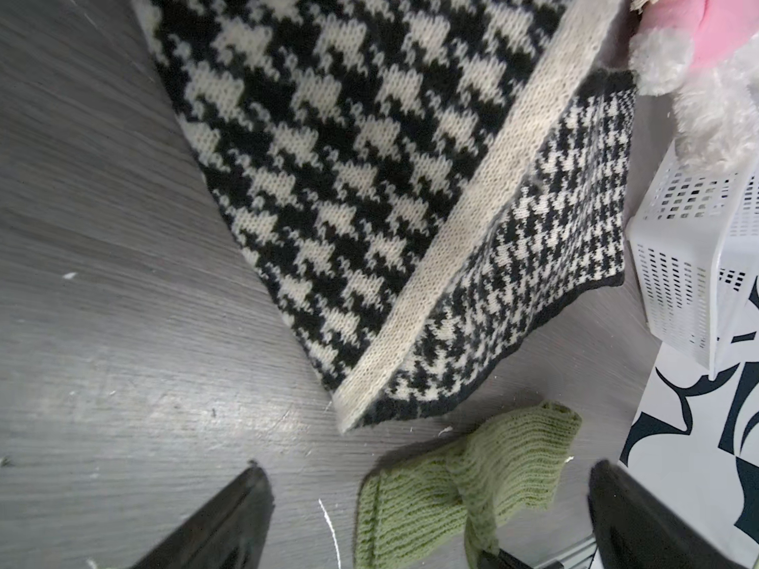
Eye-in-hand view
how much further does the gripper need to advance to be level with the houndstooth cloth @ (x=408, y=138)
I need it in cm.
8.1 cm
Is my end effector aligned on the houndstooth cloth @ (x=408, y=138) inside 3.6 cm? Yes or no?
no
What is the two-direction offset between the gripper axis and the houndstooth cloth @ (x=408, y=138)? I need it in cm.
left: 0.6 cm, up: 7.9 cm
